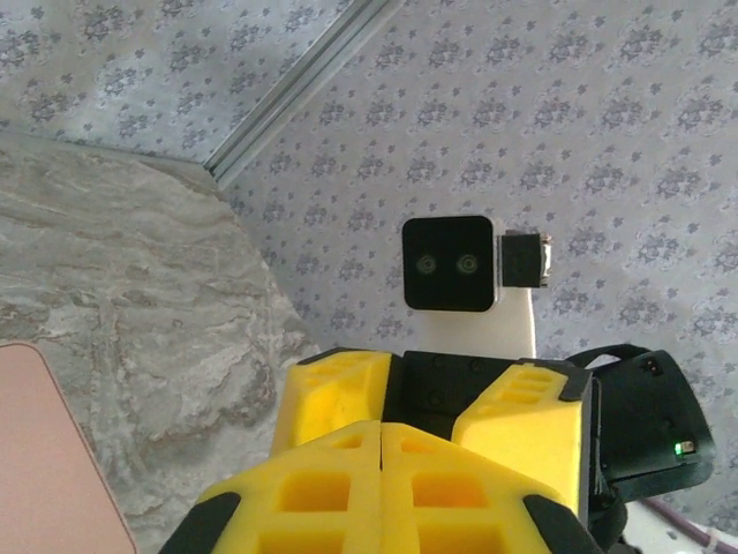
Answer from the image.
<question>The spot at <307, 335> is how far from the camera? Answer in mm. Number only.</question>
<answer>737</answer>
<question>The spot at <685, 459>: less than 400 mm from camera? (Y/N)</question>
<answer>Y</answer>
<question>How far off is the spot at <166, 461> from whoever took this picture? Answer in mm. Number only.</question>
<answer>436</answer>
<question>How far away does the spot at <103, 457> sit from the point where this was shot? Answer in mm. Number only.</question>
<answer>394</answer>
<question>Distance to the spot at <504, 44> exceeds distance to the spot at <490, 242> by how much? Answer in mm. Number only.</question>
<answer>458</answer>
